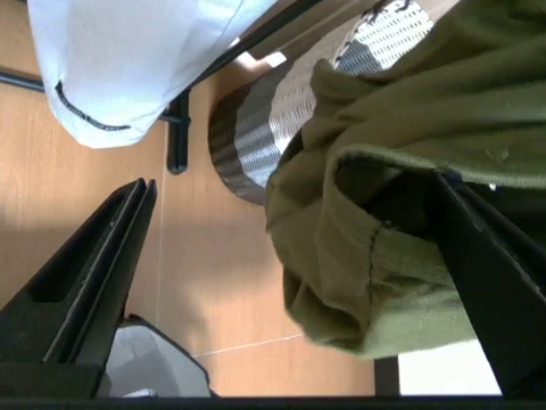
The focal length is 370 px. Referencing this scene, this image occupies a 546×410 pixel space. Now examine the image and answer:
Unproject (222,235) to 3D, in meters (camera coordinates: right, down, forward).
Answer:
(-0.121, 0.072, 0.888)

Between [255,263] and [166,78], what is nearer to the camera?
[166,78]

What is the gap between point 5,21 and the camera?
62.8 cm

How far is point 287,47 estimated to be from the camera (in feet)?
2.943

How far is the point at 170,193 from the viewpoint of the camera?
0.803 m

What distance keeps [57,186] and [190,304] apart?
0.367 meters

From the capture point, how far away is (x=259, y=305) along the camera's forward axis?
948 mm

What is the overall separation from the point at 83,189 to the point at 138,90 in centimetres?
41.9

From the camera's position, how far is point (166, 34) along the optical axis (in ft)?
0.895

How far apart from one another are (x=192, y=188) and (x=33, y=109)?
34.0 centimetres

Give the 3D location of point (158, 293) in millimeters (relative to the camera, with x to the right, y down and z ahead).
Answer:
(-239, 185, 770)

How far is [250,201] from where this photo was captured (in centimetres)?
90.8

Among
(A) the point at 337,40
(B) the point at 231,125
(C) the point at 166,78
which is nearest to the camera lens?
(C) the point at 166,78

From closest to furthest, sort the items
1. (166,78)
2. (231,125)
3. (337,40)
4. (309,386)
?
(166,78) → (337,40) → (231,125) → (309,386)

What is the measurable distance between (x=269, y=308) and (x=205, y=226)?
287 mm

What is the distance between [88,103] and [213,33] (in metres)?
0.193

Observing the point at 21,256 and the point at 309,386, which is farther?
the point at 309,386

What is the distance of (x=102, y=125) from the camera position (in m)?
0.420

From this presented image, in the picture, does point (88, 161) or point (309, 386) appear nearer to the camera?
point (88, 161)

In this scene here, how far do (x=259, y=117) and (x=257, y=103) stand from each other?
0.044 meters

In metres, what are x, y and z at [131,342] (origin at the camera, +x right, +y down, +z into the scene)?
(-0.191, 0.186, 0.494)

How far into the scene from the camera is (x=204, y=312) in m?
0.841

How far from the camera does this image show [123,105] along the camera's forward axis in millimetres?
373
